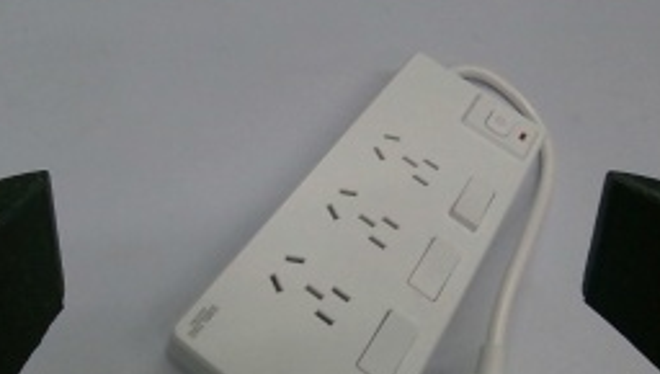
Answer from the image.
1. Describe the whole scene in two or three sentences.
A white power strip lies diagonally on a plain, pale grey surface, with its white cable curving along one side. It has slotted sockets, switches and a small red spot near one end. Dark gripper fingers show at the left and right edges of the photo.
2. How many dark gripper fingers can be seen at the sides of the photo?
Two
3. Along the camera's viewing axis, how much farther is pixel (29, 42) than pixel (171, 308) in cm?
roughly 5.5 centimetres
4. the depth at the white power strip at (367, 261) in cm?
roughly 24.0 centimetres
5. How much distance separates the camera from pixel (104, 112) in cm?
roughly 27.6 centimetres
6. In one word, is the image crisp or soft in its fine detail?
Soft
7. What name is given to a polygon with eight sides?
An octagon
